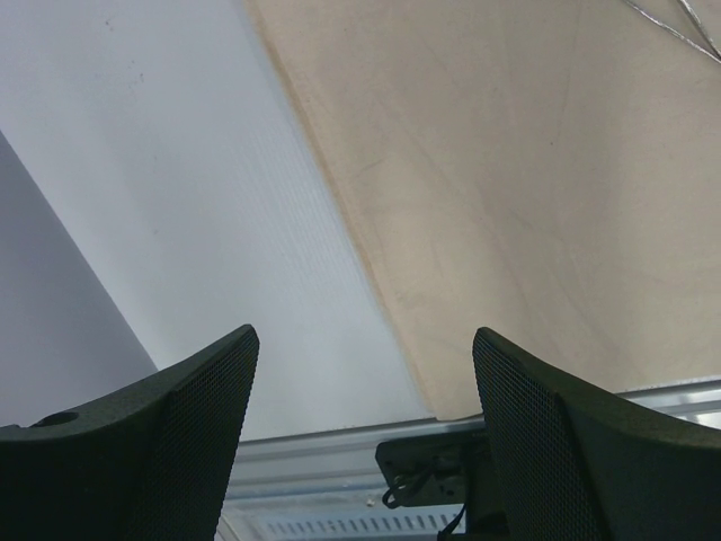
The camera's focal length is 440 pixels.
pixel 569,121 camera distance: 22.3 cm
distance from camera to pixel 161,58: 24.8 cm
depth of pixel 98,367: 37.4 cm
estimated depth of pixel 447,300: 28.5 cm
Euclidean distance pixel 408,144 to pixel 344,58: 5.6 cm
pixel 143,107 compared to pixel 344,58, nearer: Pixel 344,58
pixel 408,144 range from camera: 24.3 cm
pixel 569,121 to pixel 447,300 dist: 12.5 cm
